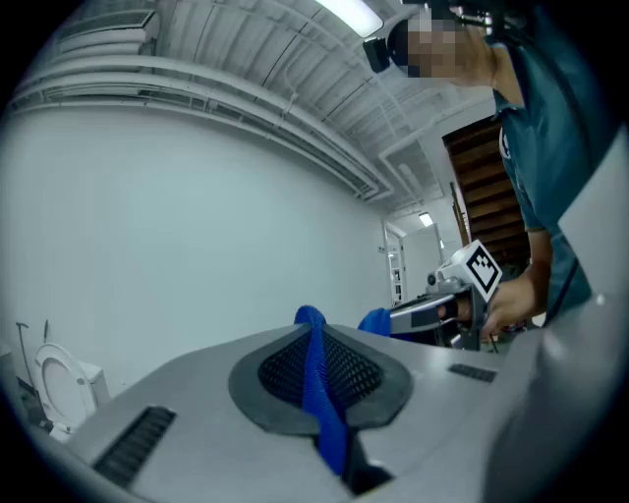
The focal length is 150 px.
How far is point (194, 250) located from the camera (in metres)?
0.817

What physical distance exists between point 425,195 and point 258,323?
283.7cm

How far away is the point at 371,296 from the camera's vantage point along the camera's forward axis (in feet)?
6.046

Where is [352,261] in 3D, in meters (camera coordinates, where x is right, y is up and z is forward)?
(0.451, -0.111, 1.727)

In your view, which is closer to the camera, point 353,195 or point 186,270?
point 186,270

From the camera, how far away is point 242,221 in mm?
1050

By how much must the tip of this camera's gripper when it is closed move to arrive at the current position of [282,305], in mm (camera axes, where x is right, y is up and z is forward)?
(-260, -363, 1010)

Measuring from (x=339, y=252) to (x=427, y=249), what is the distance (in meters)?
1.958

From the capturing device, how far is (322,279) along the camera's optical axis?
1410mm

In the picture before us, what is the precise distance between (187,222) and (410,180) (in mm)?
2510

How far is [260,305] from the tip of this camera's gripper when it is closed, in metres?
1.049

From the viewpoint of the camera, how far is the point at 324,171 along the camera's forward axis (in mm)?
1757

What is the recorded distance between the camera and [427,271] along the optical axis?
2.312m

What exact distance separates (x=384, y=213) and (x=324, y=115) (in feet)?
6.409

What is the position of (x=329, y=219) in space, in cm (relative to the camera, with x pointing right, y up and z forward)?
(17.1, 37.0, 162.8)

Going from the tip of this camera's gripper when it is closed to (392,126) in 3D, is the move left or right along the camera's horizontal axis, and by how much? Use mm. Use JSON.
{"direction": "right", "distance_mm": 882}

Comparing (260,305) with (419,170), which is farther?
(419,170)

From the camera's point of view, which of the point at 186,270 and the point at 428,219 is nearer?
the point at 186,270

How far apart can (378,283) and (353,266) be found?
0.609 metres

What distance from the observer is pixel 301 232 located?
1.360 m

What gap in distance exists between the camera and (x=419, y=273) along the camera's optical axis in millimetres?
2469

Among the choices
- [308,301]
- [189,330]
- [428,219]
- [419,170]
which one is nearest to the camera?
[189,330]

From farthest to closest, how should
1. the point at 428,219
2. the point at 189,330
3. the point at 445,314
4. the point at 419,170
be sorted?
the point at 428,219
the point at 419,170
the point at 189,330
the point at 445,314

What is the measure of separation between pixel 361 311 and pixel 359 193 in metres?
1.584

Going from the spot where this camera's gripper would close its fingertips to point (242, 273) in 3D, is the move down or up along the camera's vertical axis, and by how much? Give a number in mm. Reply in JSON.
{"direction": "down", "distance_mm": 97}

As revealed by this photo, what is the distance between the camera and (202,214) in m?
0.881

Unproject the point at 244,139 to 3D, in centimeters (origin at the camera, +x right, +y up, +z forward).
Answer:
(-67.8, 109.0, 114.8)
